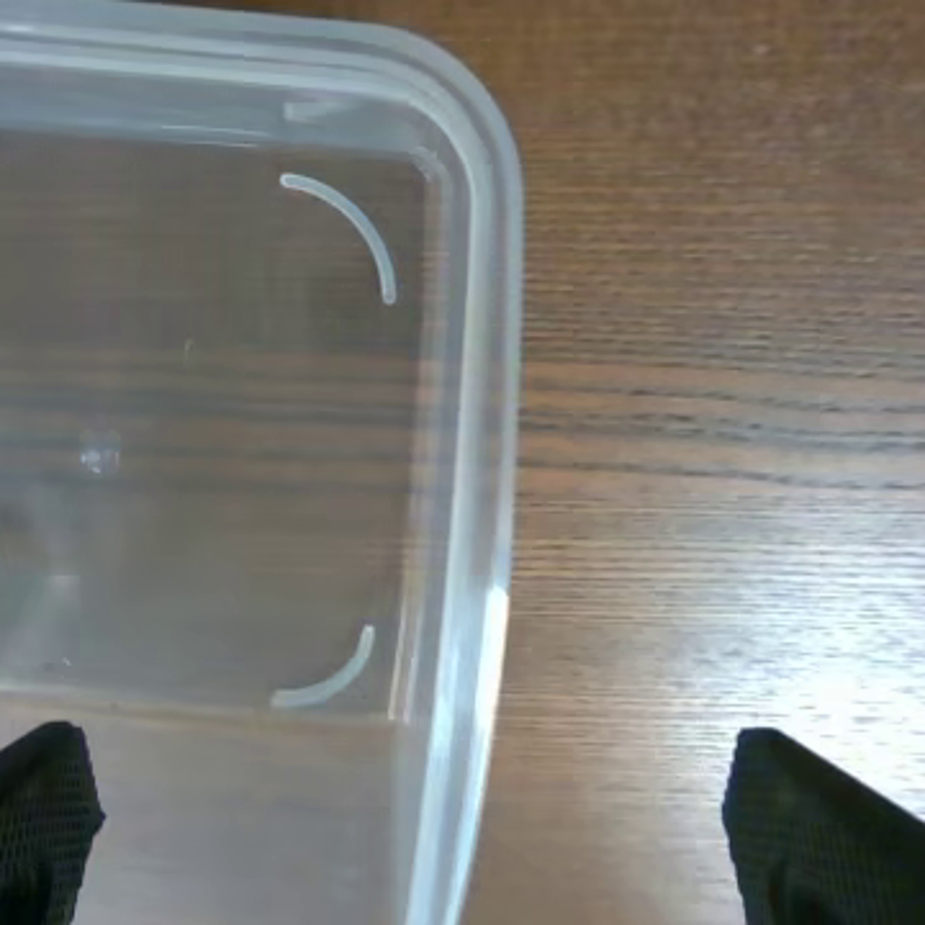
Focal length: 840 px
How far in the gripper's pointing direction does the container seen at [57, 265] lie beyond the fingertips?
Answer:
13.6cm.
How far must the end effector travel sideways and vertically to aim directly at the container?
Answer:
Left by 8.6cm, up by 2.9cm.
